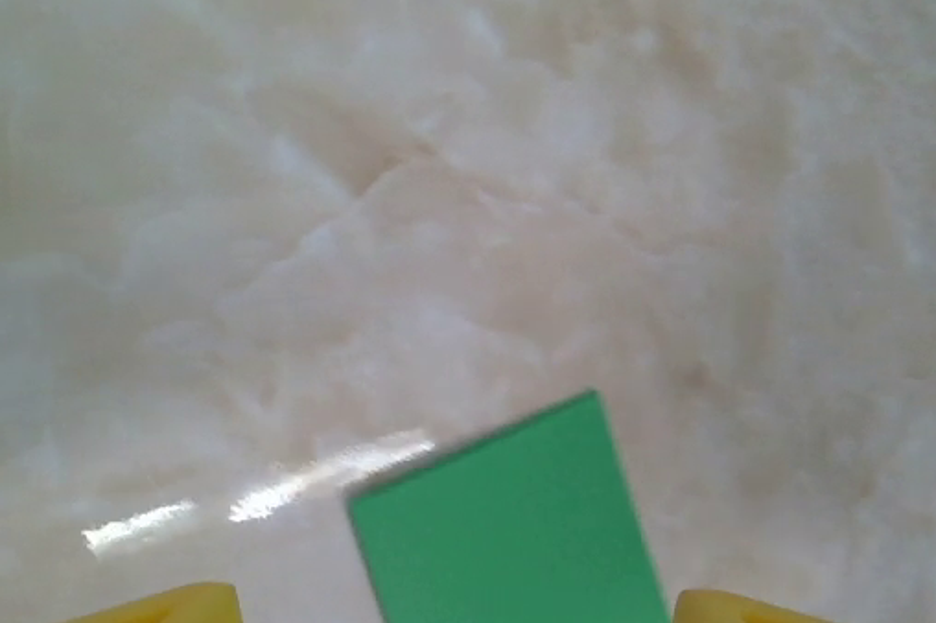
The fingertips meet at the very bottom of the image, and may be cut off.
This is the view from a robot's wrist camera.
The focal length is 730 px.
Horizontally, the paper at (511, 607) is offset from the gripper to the right.
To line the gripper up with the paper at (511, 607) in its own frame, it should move 2 cm to the right and 8 cm down.
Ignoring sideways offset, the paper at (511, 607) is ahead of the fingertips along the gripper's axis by 8 cm.
